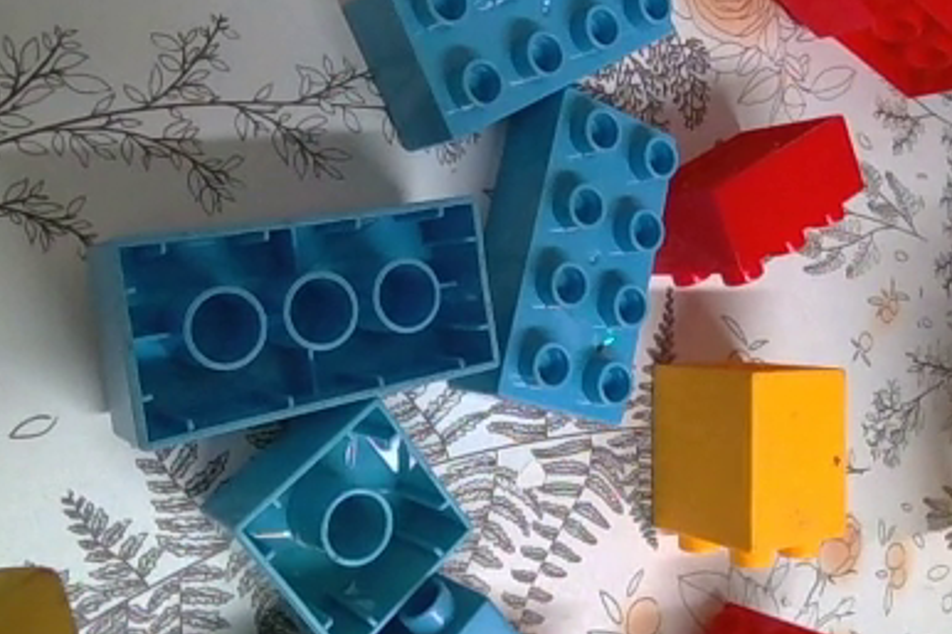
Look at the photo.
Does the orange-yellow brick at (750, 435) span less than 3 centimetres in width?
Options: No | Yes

No

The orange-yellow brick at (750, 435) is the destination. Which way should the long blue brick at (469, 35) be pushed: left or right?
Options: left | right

right

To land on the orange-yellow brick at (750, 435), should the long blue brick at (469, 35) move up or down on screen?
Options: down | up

down

